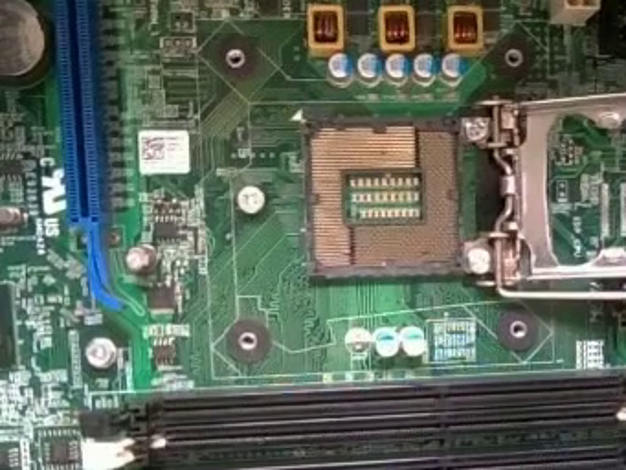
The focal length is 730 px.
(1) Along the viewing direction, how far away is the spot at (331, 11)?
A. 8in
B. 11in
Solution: A
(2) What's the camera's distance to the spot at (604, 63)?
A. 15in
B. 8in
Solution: B
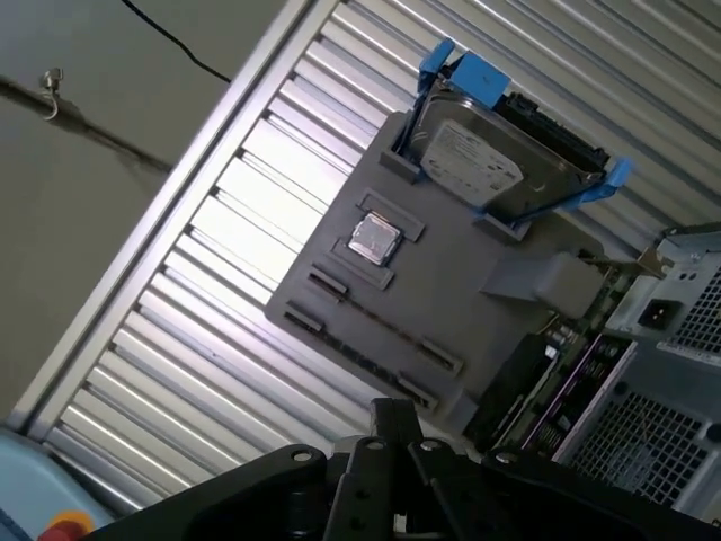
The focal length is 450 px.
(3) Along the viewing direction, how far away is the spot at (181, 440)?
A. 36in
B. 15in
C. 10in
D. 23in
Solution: B
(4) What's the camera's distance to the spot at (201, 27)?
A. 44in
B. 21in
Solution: A
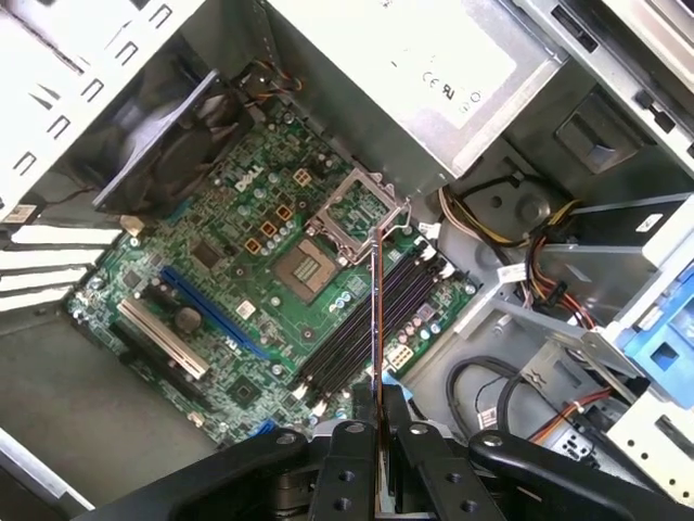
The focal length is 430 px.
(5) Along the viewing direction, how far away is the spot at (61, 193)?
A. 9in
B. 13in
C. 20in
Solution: A
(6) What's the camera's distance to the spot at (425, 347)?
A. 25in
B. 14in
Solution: B
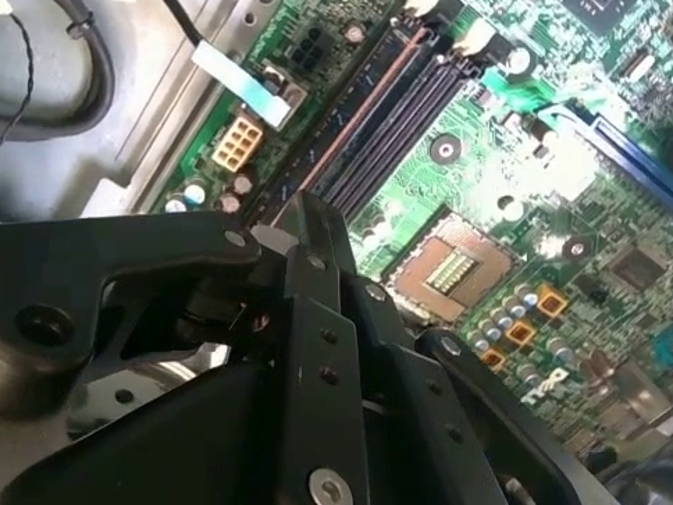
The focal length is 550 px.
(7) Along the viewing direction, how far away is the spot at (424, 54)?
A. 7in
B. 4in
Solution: A
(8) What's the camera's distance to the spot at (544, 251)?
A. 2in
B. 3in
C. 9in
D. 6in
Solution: C
